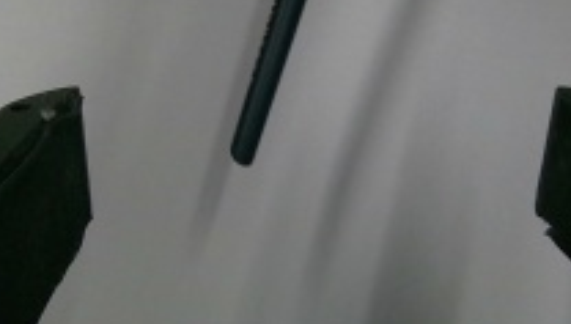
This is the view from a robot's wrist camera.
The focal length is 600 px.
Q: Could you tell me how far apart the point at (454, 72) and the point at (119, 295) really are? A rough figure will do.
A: Somewhere around 103 millimeters.
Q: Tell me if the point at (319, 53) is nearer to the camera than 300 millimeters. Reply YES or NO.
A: YES
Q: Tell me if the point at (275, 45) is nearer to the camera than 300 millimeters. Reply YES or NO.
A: YES
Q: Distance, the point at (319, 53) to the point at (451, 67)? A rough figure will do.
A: About 35 millimeters, straight-line.
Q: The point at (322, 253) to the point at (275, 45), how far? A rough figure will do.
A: Around 58 millimeters, point to point.
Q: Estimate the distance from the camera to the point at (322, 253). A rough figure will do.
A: Roughly 145 millimeters from the viewpoint.
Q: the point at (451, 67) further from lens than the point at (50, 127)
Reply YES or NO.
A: YES
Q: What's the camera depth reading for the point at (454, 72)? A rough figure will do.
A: Close to 158 millimeters.
